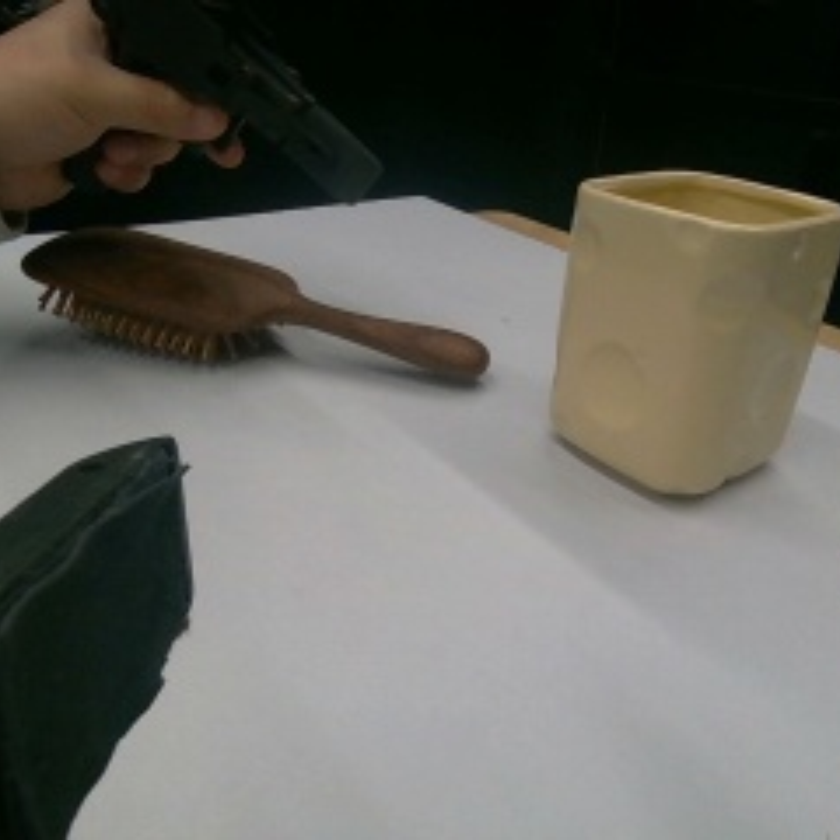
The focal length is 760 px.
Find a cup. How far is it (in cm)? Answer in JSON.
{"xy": [701, 257], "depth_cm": 24.9}
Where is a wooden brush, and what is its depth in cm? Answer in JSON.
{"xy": [176, 299], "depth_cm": 36.1}
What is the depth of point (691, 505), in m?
0.297
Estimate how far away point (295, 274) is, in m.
0.519
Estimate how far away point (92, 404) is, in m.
0.342
